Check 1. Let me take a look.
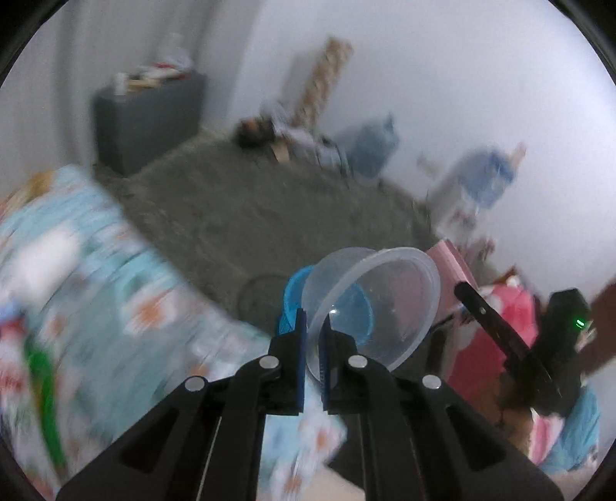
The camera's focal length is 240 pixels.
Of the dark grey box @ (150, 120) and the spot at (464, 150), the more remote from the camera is the spot at (464, 150).
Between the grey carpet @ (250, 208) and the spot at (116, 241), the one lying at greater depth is the grey carpet @ (250, 208).
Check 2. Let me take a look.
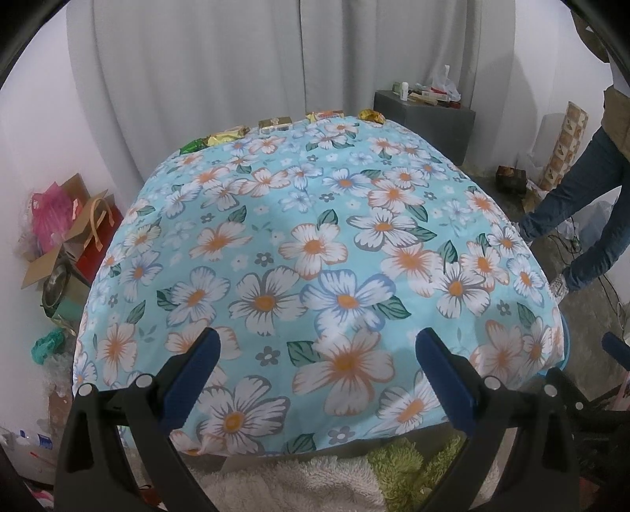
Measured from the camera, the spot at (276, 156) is 35.8cm away.
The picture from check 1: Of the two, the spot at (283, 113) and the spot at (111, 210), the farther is the spot at (283, 113).
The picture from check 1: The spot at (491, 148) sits 110.0cm from the camera.
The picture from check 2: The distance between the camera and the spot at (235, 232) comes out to 25.1cm.
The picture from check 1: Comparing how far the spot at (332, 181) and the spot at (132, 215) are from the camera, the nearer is the spot at (132, 215).
